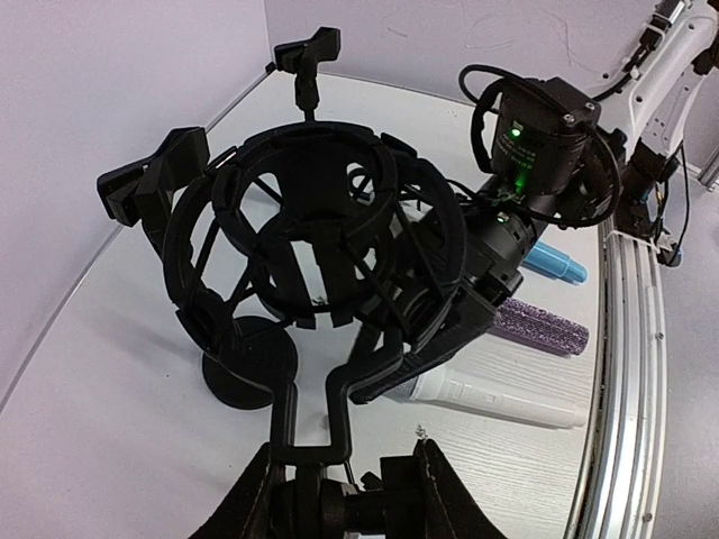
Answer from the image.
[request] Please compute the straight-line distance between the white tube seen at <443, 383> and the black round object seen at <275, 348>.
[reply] 7.2 in.
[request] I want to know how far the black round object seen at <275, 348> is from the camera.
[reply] 16.3 in.
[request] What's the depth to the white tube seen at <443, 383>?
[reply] 14.3 in.
